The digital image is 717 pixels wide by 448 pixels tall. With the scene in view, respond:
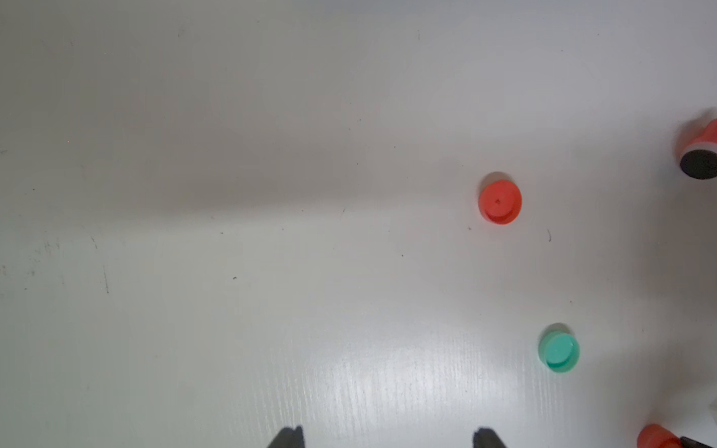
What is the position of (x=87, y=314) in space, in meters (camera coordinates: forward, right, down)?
(0.205, -0.153, 0.049)

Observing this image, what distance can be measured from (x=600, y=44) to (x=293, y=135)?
0.202 metres

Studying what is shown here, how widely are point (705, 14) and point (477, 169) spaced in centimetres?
18.5

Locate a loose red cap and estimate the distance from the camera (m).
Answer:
(500, 202), 0.213 m

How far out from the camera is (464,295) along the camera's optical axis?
0.710 feet

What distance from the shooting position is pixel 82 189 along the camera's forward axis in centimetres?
20.3

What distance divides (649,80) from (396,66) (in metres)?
0.171

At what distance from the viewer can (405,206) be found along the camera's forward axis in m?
0.212

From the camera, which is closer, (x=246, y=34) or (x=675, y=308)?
(x=246, y=34)

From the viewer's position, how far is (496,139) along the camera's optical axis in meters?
0.213

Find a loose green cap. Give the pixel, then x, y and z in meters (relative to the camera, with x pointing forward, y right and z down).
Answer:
(559,350), at (0.219, 0.140, 0.082)

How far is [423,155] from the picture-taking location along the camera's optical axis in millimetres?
212

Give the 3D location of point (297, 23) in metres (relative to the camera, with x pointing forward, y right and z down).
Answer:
(0.206, -0.033, -0.105)

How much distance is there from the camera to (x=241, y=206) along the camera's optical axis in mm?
208

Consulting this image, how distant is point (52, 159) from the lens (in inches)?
7.96

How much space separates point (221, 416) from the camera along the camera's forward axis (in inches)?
8.31

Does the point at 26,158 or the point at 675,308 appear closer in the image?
the point at 26,158

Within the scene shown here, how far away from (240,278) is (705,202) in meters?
0.321
